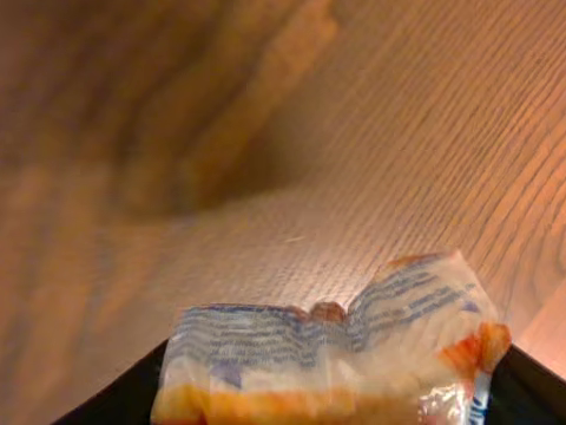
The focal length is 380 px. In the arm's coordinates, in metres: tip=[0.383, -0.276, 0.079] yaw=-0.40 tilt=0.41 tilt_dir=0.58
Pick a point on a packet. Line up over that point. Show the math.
Packet: pixel (387, 361)
Where the gripper would land: (277, 269)
Error right in the image: about 0.004 m
Error up in the image: about 0.014 m (measured parallel to the ground, though from here the point appears below the landing spot)
Image right, in the arm's axes = (cos(yaw), sin(yaw)) = (cos(-0.40), sin(-0.40)) = (0.921, -0.389)
Image up, in the arm's axes = (-sin(yaw), cos(yaw)) = (0.389, 0.921)
Move = error right * image right + error up * image up = 0.004 * (0.921, -0.389) + 0.014 * (0.389, 0.921) = (0.009, 0.011) m
New position = tip + move = (0.383, -0.276) + (0.009, 0.011) = (0.392, -0.265) m
Length of the move = sqrt(0.009^2 + 0.011^2) = 0.014 m
Lined up before the move (within 0.02 m)? 0.014 < 0.02, so yes
